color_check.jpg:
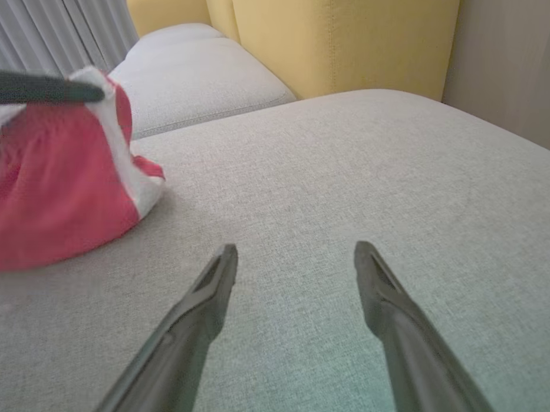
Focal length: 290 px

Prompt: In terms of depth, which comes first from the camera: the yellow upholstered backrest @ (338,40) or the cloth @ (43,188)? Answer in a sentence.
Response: That would be the cloth.

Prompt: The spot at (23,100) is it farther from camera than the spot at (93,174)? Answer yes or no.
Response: No

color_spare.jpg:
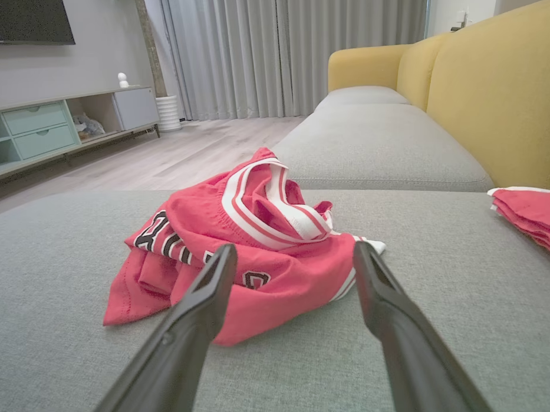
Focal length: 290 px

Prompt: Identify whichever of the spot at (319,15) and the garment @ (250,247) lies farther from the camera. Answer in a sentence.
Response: The spot at (319,15) is the more distant one.

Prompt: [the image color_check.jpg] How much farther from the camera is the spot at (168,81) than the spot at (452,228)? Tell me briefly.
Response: by 21.6 inches

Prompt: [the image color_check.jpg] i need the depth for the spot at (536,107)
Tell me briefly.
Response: Roughly 20.6 inches from the viewpoint.

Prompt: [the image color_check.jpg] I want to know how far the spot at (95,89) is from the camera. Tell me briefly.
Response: 7.0 inches from the camera.

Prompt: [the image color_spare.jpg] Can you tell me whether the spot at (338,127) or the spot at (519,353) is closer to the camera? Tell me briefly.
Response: The spot at (519,353).

